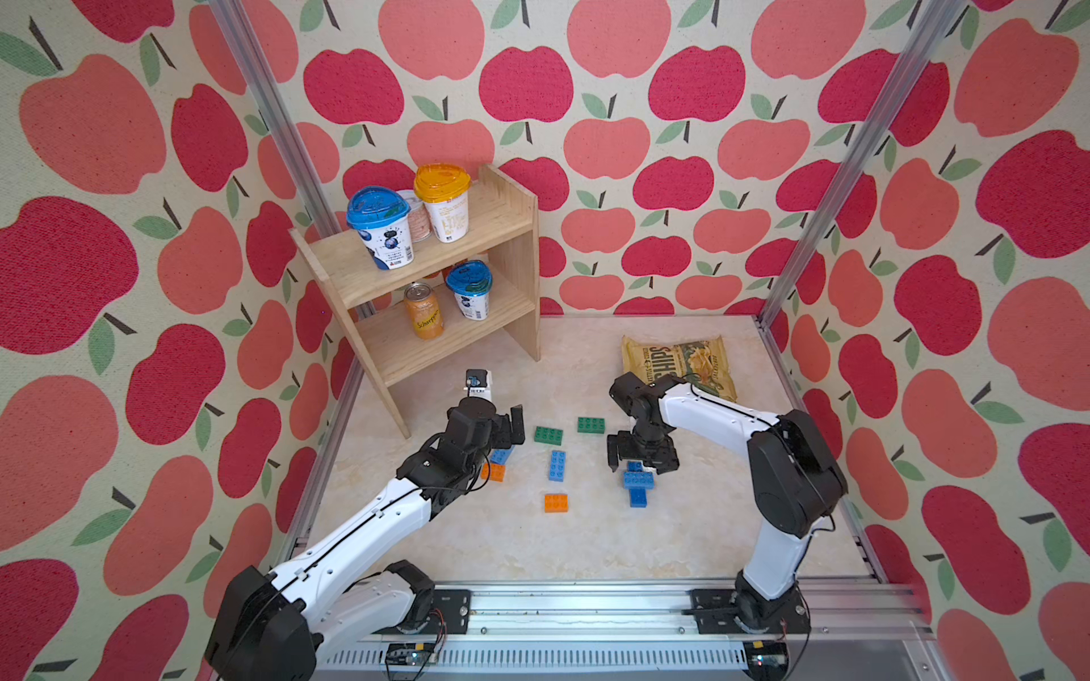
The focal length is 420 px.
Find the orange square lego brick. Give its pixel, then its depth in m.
(553, 503), 0.871 m
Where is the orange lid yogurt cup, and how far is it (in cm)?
(449, 221), 72.2 cm
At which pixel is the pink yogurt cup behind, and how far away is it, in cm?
(423, 232), 76.0 cm
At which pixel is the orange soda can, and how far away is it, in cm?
(423, 307), 81.8 cm
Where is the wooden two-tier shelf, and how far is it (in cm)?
(504, 239), 79.2 cm
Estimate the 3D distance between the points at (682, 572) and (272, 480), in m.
0.83
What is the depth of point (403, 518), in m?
0.52
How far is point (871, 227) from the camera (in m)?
0.87
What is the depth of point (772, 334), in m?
1.26
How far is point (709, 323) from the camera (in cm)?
122.6
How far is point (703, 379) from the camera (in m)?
1.02
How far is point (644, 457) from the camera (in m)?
0.81
